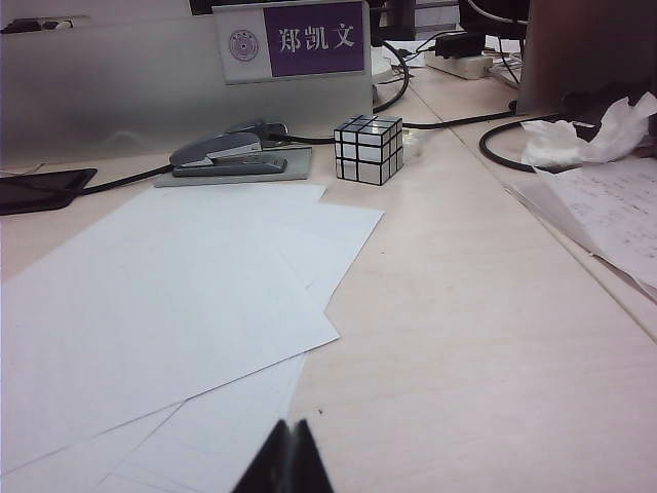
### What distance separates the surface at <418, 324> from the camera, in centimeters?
The camera is 31.7 cm from the surface at <418, 324>.

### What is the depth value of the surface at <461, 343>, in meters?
It's 0.300 m away.

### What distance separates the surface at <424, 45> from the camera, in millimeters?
I'd estimate 1028 mm.

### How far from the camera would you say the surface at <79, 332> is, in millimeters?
About 338 mm from the camera.

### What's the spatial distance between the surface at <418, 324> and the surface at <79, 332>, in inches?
My estimate is 9.5 in.

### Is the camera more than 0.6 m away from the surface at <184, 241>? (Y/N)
N

